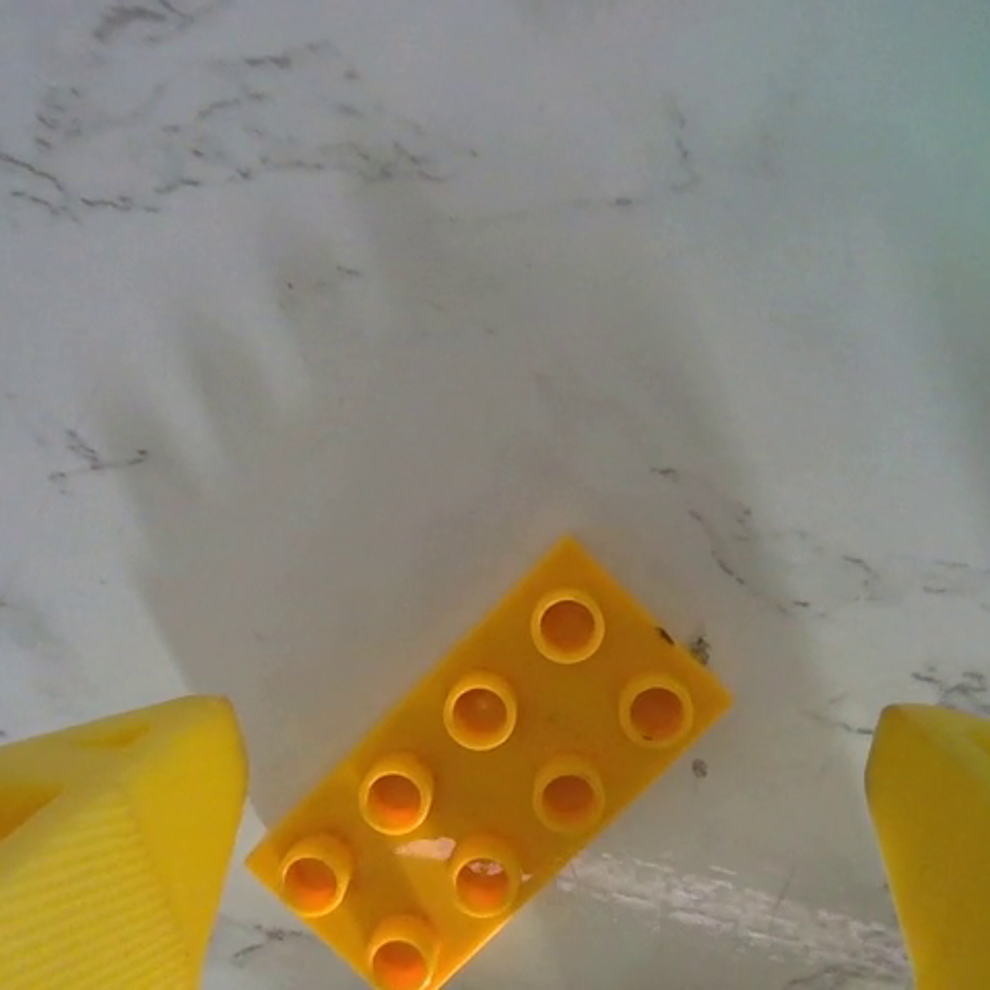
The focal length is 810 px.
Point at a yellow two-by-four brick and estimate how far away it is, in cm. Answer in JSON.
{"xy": [489, 795], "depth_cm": 10.9}
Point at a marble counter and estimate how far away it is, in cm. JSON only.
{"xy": [510, 269], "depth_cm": 11.3}
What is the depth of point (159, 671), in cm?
11.8
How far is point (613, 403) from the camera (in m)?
0.114
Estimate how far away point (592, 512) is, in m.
0.115
